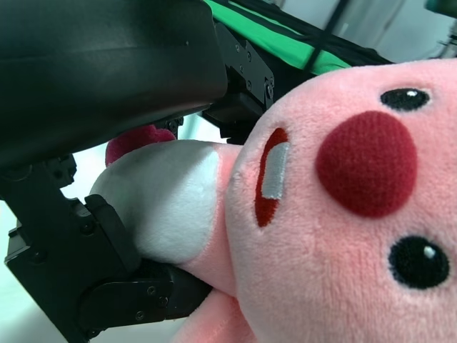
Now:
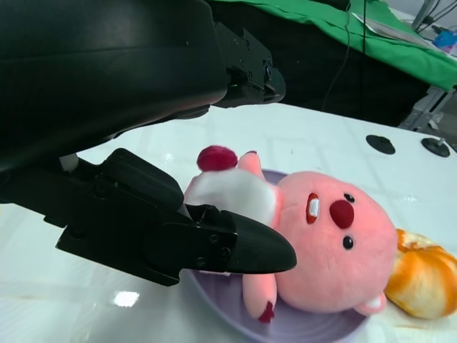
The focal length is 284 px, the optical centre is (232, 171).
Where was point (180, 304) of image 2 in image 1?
out of view
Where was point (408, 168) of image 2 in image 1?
out of view
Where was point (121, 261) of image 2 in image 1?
on the gripper
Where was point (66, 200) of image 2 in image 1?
on the gripper
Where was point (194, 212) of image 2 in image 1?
on the gripper
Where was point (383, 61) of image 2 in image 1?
out of view
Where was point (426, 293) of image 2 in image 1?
out of view
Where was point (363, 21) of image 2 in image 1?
out of view
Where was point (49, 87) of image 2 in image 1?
on the gripper
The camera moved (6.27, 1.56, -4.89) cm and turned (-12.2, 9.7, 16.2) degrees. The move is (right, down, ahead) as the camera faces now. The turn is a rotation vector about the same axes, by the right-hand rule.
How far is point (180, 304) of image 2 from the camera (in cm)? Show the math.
In image 1: out of view, so can't triangulate
Depth: about 23.5 cm
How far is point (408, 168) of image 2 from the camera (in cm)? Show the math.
In image 1: out of view, so can't triangulate
Depth: about 47.7 cm
